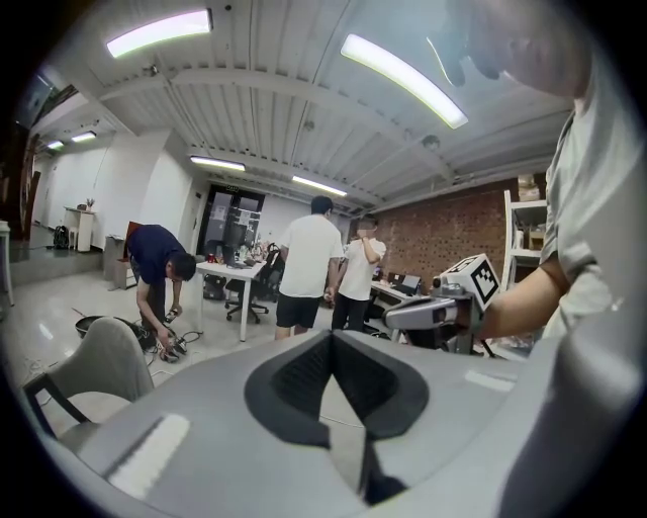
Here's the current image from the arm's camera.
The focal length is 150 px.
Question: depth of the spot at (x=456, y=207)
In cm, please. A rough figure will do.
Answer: 194

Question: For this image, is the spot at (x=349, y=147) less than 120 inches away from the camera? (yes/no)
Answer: yes

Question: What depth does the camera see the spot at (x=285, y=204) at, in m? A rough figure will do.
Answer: 4.31

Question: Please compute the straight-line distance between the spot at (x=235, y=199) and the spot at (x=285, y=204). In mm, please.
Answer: 1599

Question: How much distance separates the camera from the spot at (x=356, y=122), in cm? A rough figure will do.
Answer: 165

